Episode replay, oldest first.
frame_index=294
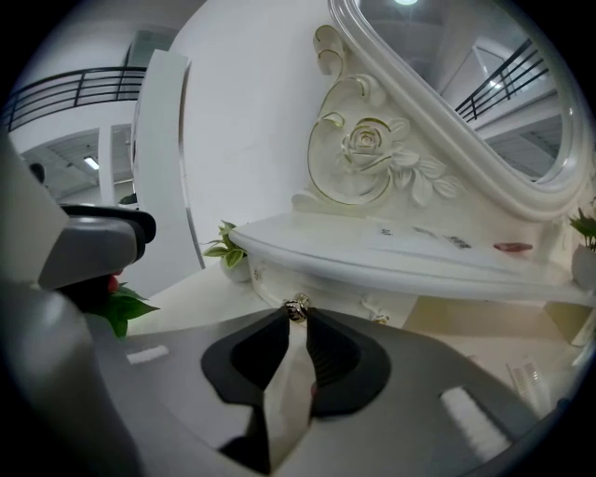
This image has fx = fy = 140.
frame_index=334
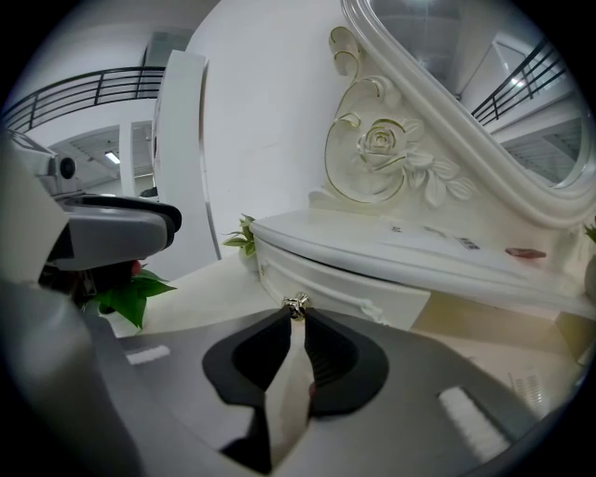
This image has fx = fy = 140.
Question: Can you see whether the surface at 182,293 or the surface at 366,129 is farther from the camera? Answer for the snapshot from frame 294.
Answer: surface at 182,293

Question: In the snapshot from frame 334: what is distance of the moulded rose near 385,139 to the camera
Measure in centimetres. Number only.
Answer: 12.9

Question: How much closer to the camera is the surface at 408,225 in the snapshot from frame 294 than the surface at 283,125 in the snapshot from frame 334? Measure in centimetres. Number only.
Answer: 17.1

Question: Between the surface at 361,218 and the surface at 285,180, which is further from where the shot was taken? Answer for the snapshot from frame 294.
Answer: surface at 285,180

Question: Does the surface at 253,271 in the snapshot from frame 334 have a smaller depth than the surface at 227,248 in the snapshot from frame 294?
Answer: No.

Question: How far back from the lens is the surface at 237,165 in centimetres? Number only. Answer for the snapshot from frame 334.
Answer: 48.6

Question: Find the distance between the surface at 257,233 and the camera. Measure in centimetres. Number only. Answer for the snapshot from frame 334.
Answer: 14.3

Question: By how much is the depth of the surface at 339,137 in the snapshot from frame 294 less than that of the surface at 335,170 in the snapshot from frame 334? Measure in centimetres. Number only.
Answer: 3.2

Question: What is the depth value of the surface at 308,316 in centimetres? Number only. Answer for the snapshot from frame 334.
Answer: 9.3

